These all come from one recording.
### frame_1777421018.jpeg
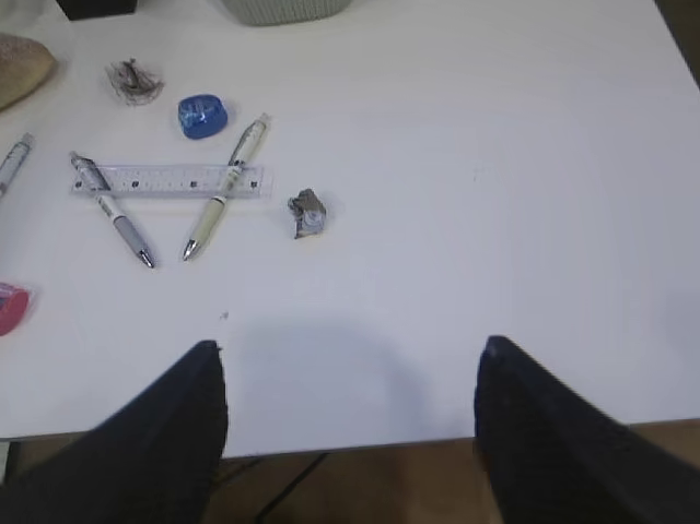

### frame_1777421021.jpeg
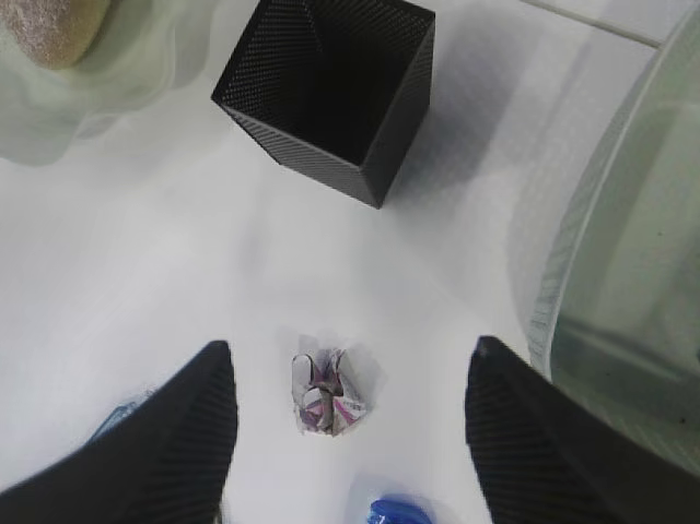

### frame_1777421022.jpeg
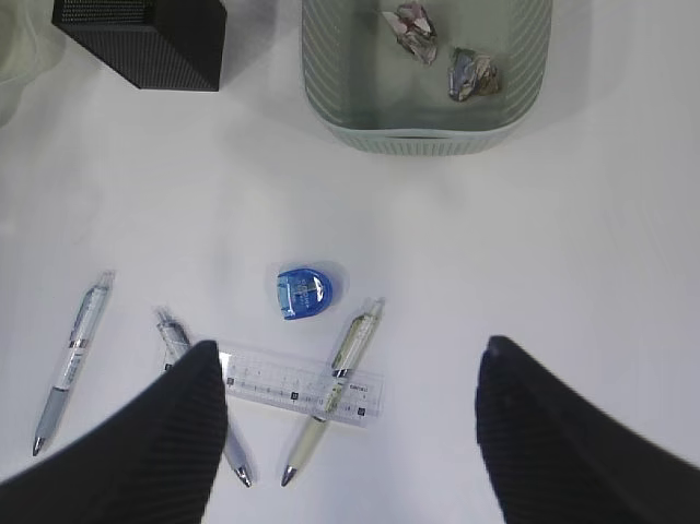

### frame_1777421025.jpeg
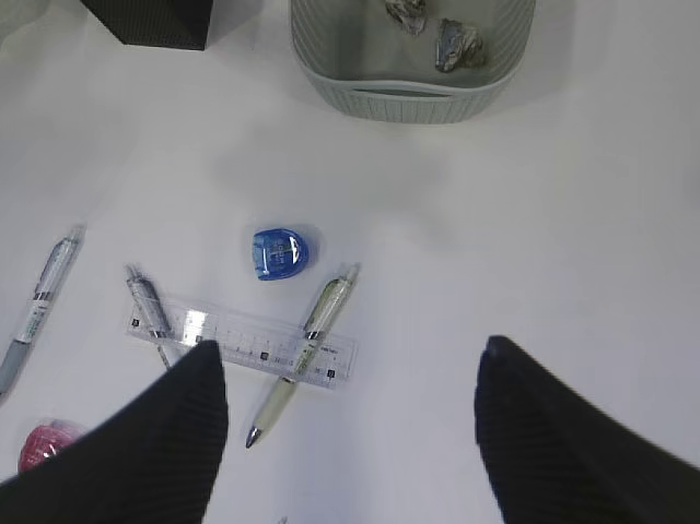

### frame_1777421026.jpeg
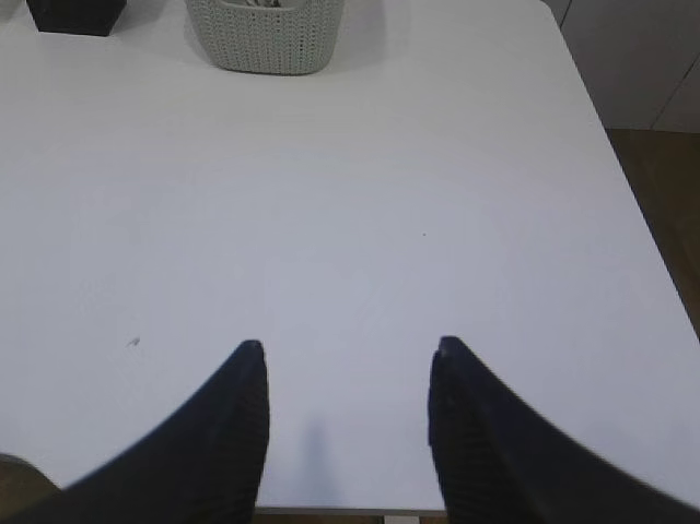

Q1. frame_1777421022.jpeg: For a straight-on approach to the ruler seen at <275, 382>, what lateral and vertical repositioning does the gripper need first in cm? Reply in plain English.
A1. Lining up the fingers on the ruler seen at <275, 382> means moving them 5.1 cm left and 19.3 cm down.

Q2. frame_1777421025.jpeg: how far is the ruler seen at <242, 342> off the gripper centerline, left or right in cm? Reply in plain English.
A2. Relative to the jaws, the side-to-side position of the ruler seen at <242, 342> is 7.3 cm left.

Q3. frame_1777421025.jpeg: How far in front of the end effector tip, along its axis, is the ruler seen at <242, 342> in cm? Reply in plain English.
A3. The approach depth from the fingertips to the ruler seen at <242, 342> is about 23.3 cm.

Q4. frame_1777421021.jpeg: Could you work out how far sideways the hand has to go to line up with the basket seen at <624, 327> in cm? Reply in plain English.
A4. With respect to the gripper tips, the lateral displacement of the basket seen at <624, 327> is 15.4 cm right.

